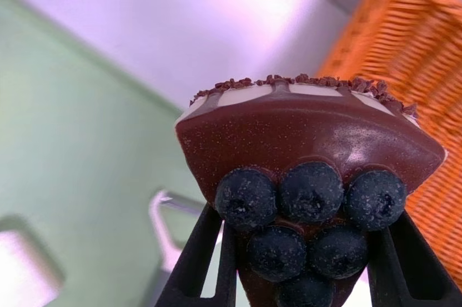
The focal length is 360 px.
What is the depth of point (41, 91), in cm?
27.3
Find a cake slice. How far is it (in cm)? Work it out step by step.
Location: (311, 153)
Edge pixels: (238, 232), (439, 144)
Size in pixels = sqrt((439 - 238)^2 + (232 - 144)^2) = 219 px
Actual size ≈ 5.2 cm
Depth = focal length * actual size / size in pixels = 360 * 5.2 / 219 = 8.5 cm
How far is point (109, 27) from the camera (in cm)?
28.8
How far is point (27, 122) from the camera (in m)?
0.270
